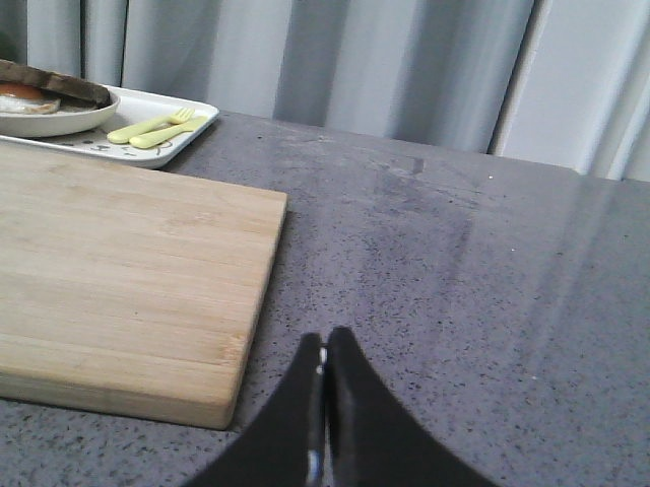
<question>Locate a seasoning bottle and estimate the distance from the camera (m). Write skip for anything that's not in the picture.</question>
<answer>skip</answer>
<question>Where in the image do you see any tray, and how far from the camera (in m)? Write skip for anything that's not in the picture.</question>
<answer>(184, 113), 0.611 m</answer>
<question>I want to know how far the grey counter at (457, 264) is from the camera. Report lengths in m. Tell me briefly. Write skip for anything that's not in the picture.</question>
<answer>Roughly 0.382 m from the viewpoint.</answer>
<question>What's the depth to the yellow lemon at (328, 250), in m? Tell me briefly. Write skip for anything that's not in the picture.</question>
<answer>skip</answer>
